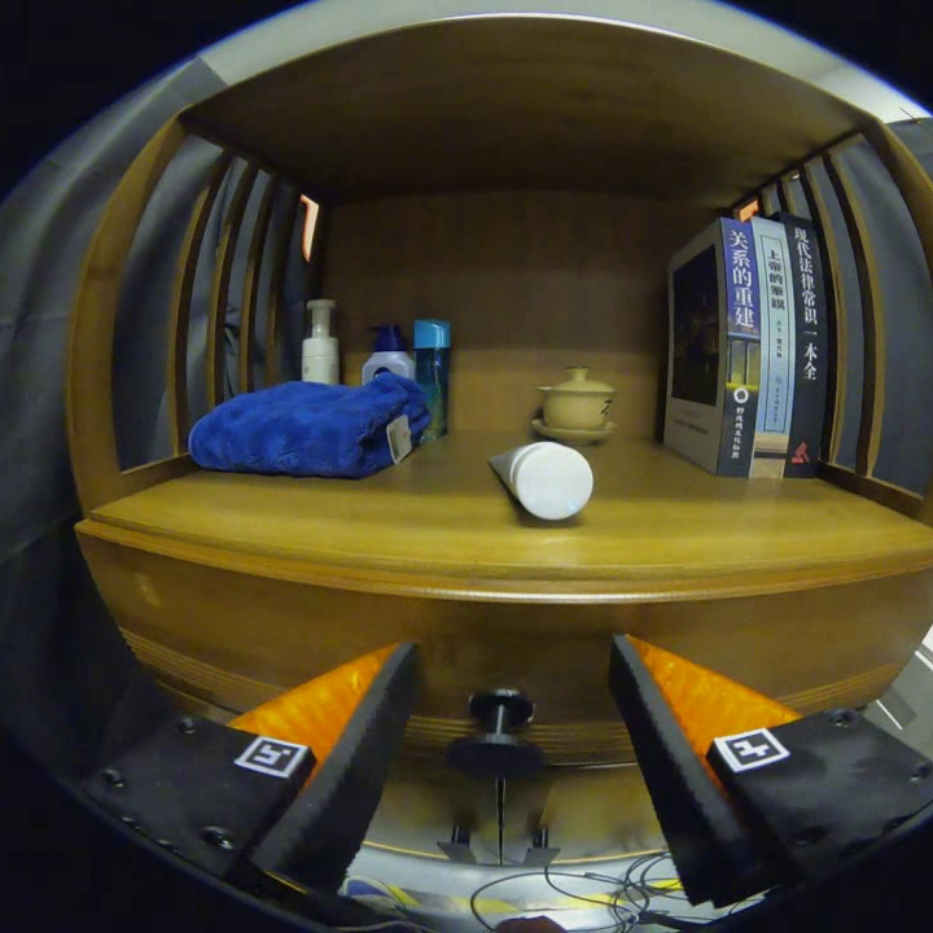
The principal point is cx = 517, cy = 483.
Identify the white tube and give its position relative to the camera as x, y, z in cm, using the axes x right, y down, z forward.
1.2, -0.3, 19.7

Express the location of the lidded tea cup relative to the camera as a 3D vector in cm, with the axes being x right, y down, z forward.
5.5, -8.8, 39.6

